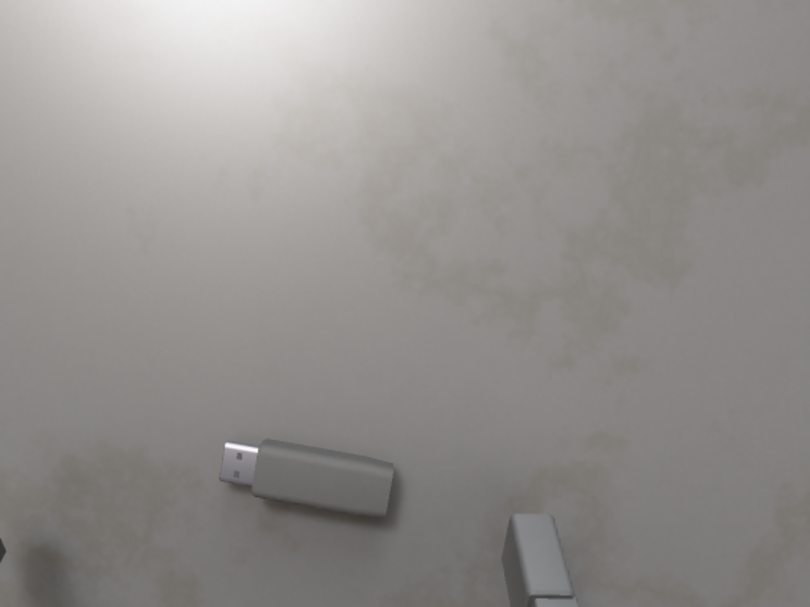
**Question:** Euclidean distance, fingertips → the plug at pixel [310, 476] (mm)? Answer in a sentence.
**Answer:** The separation between the fingertips and the plug at pixel [310, 476] measures 15 millimeters.

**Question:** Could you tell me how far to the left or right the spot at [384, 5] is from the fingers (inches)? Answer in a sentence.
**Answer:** The lateral shift required before the jaws line up with the spot at [384, 5] is 0.9 inches right.

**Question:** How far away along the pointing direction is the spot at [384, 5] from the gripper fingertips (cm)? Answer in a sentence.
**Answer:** Along where the gripper points, the separation between its tips and the spot at [384, 5] is 6.0 centimeters.

